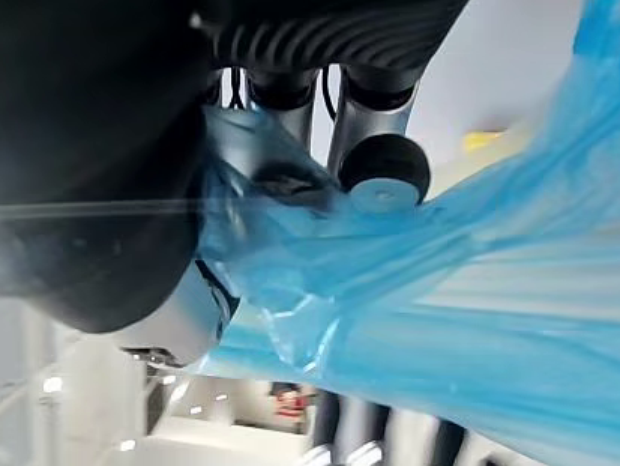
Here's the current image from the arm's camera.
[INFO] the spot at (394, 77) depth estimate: 96 mm.
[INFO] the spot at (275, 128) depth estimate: 97 mm.
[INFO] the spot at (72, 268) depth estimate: 62 mm.
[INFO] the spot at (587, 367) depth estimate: 119 mm.
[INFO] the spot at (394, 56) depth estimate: 80 mm.
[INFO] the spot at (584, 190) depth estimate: 111 mm.
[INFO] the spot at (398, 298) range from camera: 113 mm.
